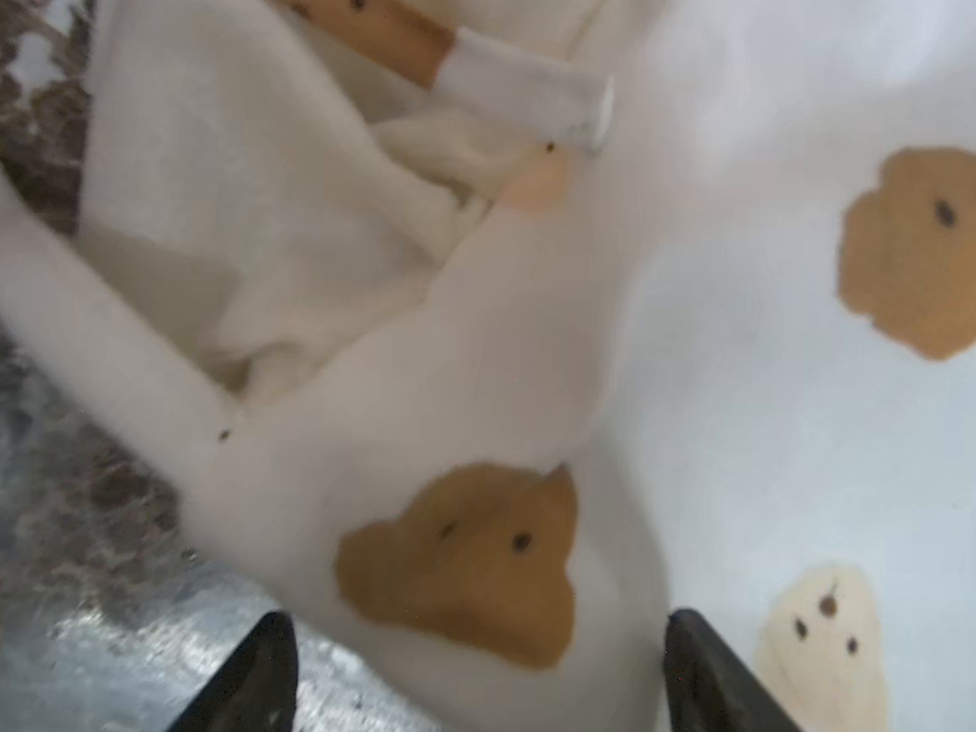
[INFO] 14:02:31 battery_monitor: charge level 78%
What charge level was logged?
The logged charge level was 78%.
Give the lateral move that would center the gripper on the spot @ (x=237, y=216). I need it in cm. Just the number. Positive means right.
-4.1
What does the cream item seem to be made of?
Soft fabric
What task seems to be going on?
The gripper seems to be handling a white patterned cloth item with a cream inner part.
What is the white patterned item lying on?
A mottled, shiny stone-like surface
